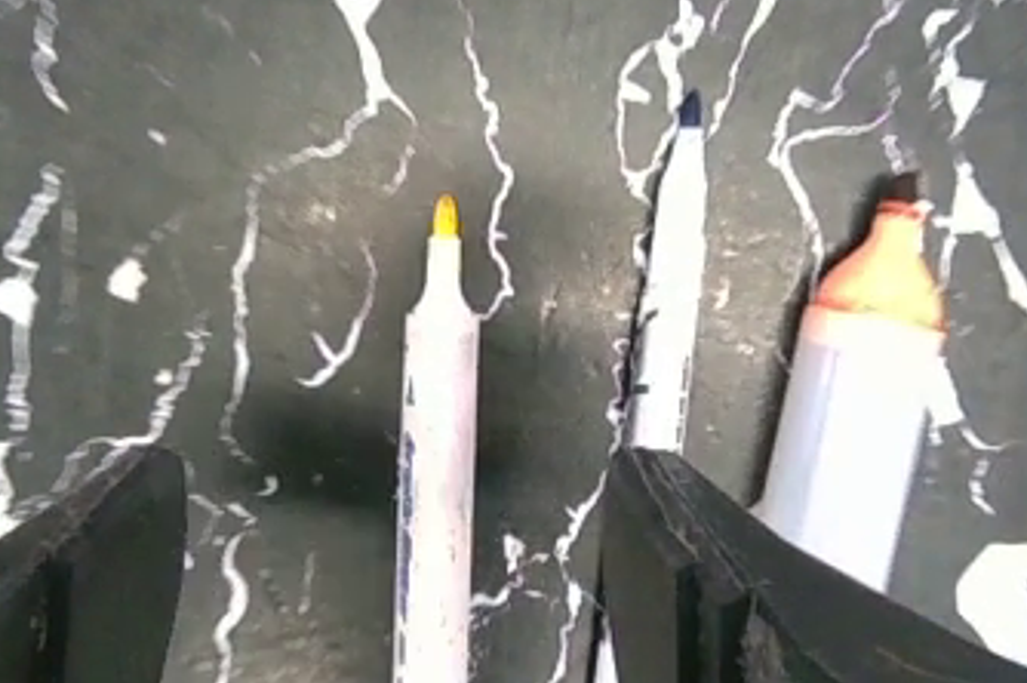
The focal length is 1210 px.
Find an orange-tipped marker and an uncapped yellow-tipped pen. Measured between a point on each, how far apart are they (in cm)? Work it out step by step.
Orange-tipped marker: pixel (859, 410), depth ≈ 20.3 cm
Uncapped yellow-tipped pen: pixel (435, 509), depth ≈ 20.8 cm
Difference in the image plane ≈ 7.3 cm
Depth difference = 20.8 - 20.3 = 0.5 cm
Total distance = √(difference in the image plane² + depth difference²) = √(7.3² + 0.5²) = 7.3 cm
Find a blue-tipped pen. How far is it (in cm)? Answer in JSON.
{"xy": [656, 321], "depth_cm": 20.8}
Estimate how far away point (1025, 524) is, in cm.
21.7
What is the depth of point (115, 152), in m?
0.214
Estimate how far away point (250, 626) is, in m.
0.218
